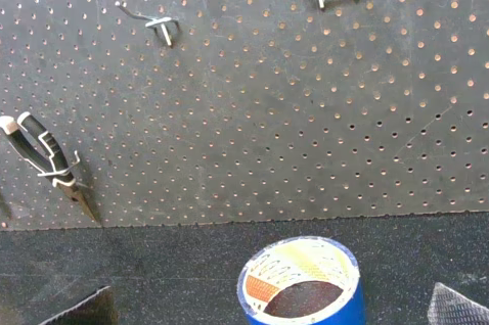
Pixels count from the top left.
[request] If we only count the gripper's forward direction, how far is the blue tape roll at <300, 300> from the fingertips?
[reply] 136 mm
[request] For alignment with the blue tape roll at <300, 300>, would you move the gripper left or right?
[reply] right
